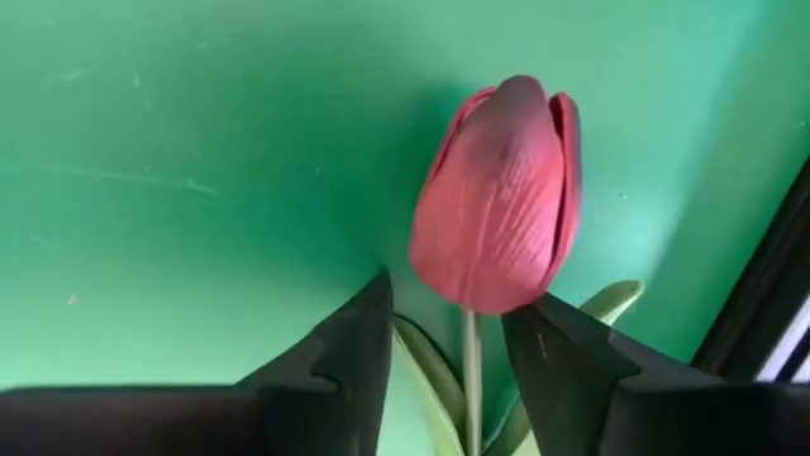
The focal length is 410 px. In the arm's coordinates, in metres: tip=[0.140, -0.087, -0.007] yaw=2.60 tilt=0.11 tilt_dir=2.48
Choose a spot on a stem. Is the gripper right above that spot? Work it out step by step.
Stem: pixel (471, 367)
Spot straight below the gripper: (443, 294)
Offset right in the picture ≈ 0.009 m
Offset up in the picture ≈ -0.023 m
Picture right, in the arm's axes = (cos(yaw), sin(yaw)) = (cos(2.60), sin(2.60)) = (-0.857, 0.516)
Picture up, in the arm's axes = (-sin(yaw), cos(yaw)) = (-0.516, -0.857)
Move = offset right × picture right + offset up × picture up = 0.009 × (-0.857, 0.516) + (-0.023) × (-0.516, -0.857) = (0.004, 0.024) m
Target = tip + move = (0.140, -0.087) + (0.004, 0.024) = (0.144, -0.063) m
Length of the move = √(0.004² + 0.024²) = 0.024 m
Lined up (within 0.02 m)? 0.024 ≥ 0.02, so no
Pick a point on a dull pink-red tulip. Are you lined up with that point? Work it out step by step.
Dull pink-red tulip: pixel (498, 190)
Spot straight below the gripper: (443, 294)
Offset right in the picture ≈ 0.004 m
Offset up in the picture ≈ 0.036 m
Picture right, in the arm's axes = (cos(yaw), sin(yaw)) = (cos(2.60), sin(2.60)) = (-0.857, 0.516)
Picture up, in the arm's axes = (-sin(yaw), cos(yaw)) = (-0.516, -0.857)
Move = offset right × picture right + offset up × picture up = 0.004 × (-0.857, 0.516) + 0.036 × (-0.516, -0.857) = (-0.022, -0.029) m
Target = tip + move = (0.140, -0.087) + (-0.022, -0.029) = (0.118, -0.116) m
Length of the move = √((-0.022)² + (-0.029)²) = 0.036 m
Lined up (within 0.02 m)? 0.036 ≥ 0.02, so no
